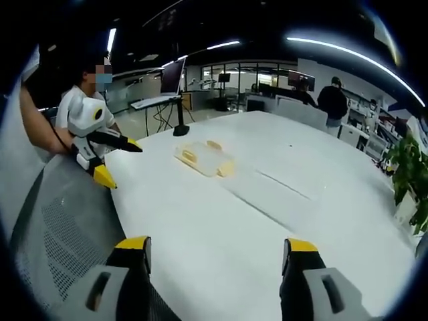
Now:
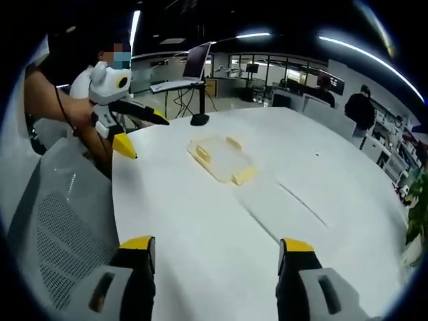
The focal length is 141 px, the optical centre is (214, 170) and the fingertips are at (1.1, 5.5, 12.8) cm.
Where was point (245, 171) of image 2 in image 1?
[228, 165]
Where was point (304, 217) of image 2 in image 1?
[288, 195]
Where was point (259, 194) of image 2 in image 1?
[243, 182]
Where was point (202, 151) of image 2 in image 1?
[188, 153]
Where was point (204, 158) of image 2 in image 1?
[191, 159]
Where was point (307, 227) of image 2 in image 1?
[292, 202]
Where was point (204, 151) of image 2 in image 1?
[191, 153]
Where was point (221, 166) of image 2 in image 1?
[206, 164]
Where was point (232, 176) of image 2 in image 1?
[217, 170]
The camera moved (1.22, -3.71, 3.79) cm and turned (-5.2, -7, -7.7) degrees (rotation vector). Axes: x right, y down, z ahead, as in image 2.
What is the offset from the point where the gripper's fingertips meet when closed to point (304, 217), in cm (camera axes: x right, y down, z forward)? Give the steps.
Match in image 1: (288, 195)
Lens distortion: too large to triangulate
Depth by eye ~ 21.8 cm
Right of the camera ~ 17.2 cm
Down from the camera ~ 9.0 cm
Offset = (right, down, depth) - fingertips = (17.2, 9.0, 21.8) - (1.1, 5.5, 12.8) = (16.1, 3.5, 9.0) cm
Is that point where the fingertips would close? no
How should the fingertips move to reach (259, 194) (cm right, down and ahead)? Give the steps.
Match in image 1: (243, 182)
Lens distortion: small
With the camera's turn undone = (243, 182) rotated by (5.2, 7, 7.7) degrees = (260, 174)
Disparity in y = 174 - 194 = -20 px
Pixels from centre = 174 - 170 = 4 px
Depth = (focal length * move down - pixels from centre * move ahead) / disparity = (141 * (-3.71) - 4 * 3.79) / (-20) = (-523.11 - 15.16) / (-20) = -538.27 / (-20) = 26.9 cm
Right of the camera ~ 8.9 cm
Down from the camera ~ 4.9 cm
Offset = (right, down, depth) - fingertips = (8.9, 4.9, 26.9) - (1.1, 5.5, 12.8) = (7.8, -0.6, 14.1) cm
Is that point where the fingertips would close? no
